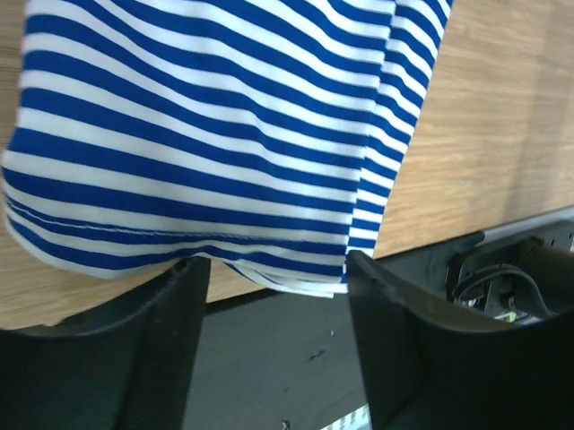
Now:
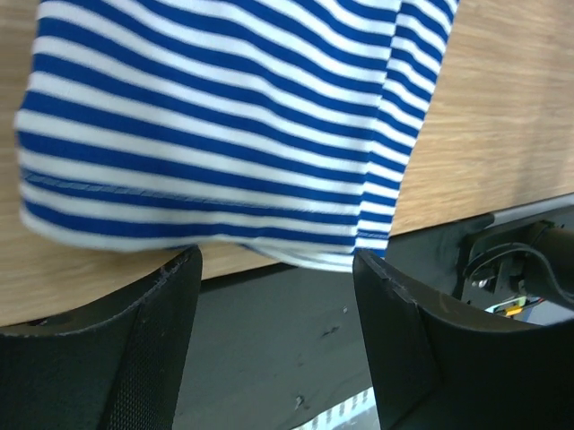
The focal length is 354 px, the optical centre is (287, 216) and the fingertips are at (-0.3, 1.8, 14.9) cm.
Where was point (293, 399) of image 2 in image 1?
[279, 424]
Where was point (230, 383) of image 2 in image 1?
[213, 412]
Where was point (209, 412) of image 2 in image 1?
out of view
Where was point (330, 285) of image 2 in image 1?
[317, 308]
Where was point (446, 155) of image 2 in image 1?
[435, 175]
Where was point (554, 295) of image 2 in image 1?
[542, 313]
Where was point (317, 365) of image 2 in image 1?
[304, 389]
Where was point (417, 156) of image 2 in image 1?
[405, 177]
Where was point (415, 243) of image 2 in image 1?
[404, 263]
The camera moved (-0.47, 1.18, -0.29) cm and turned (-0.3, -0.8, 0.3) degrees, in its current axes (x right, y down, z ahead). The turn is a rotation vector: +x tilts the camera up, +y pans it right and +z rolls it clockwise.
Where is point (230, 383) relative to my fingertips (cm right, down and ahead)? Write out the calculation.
Match in image 1: (213, 412)
Lens distortion: small
With the camera's turn undone = (213, 412) rotated by (0.3, 0.8, -0.3) degrees = (219, 409)
Disparity in y = 409 - 383 = 26 px
Pixels from centre = 409 - 216 = 193 px
Depth = (focal length × move down - pixels from centre × move ahead) / disparity = (354 × 1.18 - 193 × (-0.29)) / 26 = (417.72 - (-55.97)) / 26 = 473.69 / 26 = 18.2 cm
Right of the camera = (x - centre x) × depth / focal length = (230 - 287) × 18.2 / 354 = -2.9 cm
Down from the camera = (y - centre y) × depth / focal length = (383 - 216) × 18.2 / 354 = 8.6 cm
Offset = (right, down, depth) - fingertips = (-2.9, 8.6, 18.2) - (-0.3, 1.8, 14.9) = (-2.6, 6.8, 3.3) cm
Between the fingers? no
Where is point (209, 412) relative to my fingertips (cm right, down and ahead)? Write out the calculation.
Match in image 1: out of view, so can't triangulate
Depth ≈ 17.5 cm
Right of the camera = (x - centre x) × depth / focal length = (209 - 287) × 17.5 / 354 = -3.9 cm
Down from the camera = (y - centre y) × depth / focal length = (412 - 216) × 17.5 / 354 = 9.7 cm
Offset = (right, down, depth) - fingertips = (-3.9, 9.7, 17.5) - (-0.3, 1.8, 14.9) = (-3.6, 7.9, 2.6) cm
Between the fingers? no
